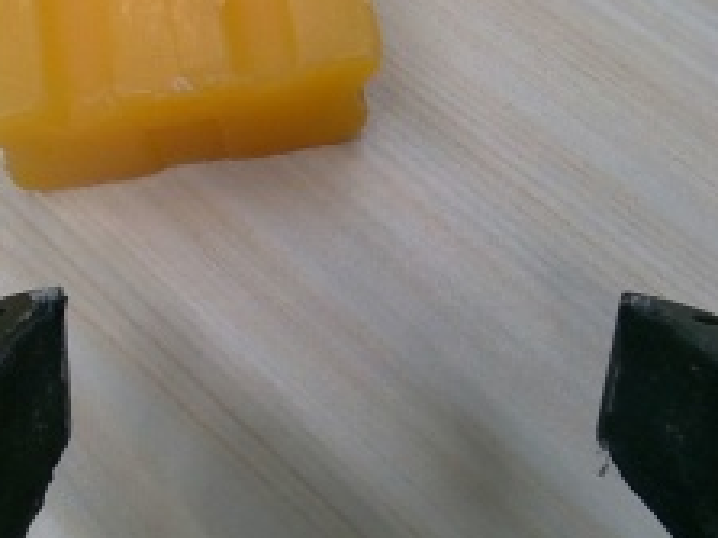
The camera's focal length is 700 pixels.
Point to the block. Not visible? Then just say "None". (156, 17)
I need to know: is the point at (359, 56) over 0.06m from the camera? yes
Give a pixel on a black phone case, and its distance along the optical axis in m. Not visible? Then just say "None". None
